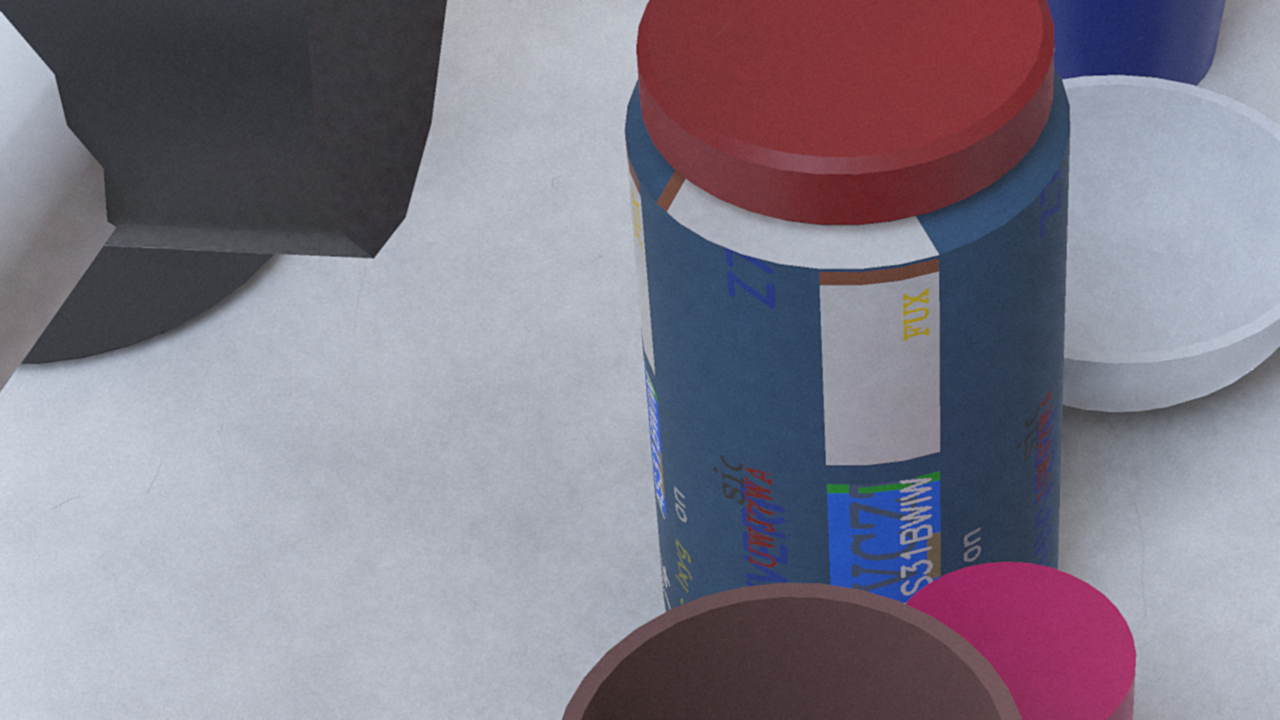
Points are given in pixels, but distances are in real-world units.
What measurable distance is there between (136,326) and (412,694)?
117mm

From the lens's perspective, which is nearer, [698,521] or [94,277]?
[698,521]

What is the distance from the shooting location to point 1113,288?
0.769 metres

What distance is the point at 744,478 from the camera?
642mm

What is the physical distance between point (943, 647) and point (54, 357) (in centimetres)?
27.3

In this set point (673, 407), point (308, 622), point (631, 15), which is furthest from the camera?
point (631, 15)

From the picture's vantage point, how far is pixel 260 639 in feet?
2.354

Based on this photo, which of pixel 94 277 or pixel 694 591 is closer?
pixel 694 591

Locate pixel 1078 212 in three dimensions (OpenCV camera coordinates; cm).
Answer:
(9.4, -3.2, 78.0)

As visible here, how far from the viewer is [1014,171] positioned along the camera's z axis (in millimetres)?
607

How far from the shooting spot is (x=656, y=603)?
0.718 meters

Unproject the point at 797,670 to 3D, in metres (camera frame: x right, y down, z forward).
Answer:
(0.025, 0.050, 0.583)

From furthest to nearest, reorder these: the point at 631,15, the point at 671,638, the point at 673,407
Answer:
1. the point at 631,15
2. the point at 673,407
3. the point at 671,638

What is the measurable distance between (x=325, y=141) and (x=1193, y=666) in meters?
0.309

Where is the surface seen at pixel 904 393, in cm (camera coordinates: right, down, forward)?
(4.5, 0.6, 62.0)

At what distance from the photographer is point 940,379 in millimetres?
620

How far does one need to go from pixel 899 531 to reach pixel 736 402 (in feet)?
0.131

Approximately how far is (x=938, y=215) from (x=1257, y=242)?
182 millimetres

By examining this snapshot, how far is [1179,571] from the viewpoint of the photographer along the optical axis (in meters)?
0.715

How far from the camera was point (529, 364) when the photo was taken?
769 millimetres

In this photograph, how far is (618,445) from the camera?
750mm

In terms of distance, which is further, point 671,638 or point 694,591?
point 694,591

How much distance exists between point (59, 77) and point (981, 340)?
0.226m
